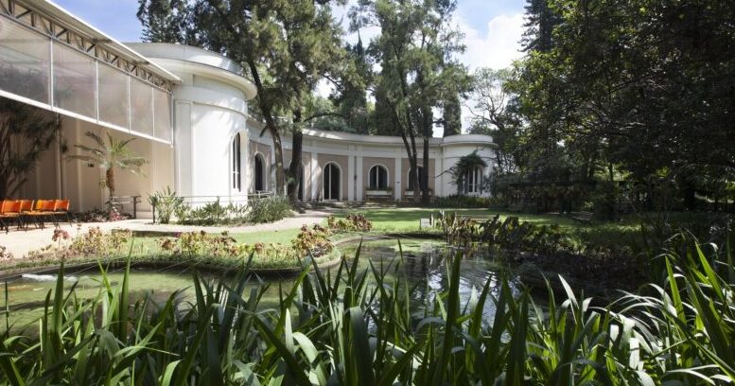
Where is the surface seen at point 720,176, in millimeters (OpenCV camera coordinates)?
(6897, -324, 8547)

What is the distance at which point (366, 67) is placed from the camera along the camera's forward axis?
24.8m

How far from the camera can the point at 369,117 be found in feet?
85.6

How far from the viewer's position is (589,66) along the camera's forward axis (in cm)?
705

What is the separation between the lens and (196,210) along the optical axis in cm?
1298

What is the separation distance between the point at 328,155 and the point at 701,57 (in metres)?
24.3

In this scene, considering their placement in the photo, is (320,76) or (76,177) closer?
(76,177)

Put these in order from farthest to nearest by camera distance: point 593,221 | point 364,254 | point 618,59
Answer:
1. point 593,221
2. point 364,254
3. point 618,59

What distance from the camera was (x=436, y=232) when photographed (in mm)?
11102

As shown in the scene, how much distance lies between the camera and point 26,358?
177 cm

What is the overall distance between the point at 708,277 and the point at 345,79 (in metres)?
19.5

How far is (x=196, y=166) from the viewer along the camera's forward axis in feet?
46.3

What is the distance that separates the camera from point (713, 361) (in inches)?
56.7

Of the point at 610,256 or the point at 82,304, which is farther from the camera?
the point at 610,256

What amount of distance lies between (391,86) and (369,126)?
11.8 m

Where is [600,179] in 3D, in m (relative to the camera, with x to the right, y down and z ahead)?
(10.59, -0.62, 19.89)

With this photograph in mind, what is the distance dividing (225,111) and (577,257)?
39.7 feet

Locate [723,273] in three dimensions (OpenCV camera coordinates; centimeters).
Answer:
(268, 61, 329)

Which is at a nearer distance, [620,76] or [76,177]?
[620,76]

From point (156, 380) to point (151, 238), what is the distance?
8.71 m

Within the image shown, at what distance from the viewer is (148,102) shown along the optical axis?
41.4 ft

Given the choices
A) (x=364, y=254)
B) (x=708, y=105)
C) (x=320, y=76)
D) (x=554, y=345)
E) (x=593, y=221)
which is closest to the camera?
(x=554, y=345)

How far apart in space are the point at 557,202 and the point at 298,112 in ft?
41.2
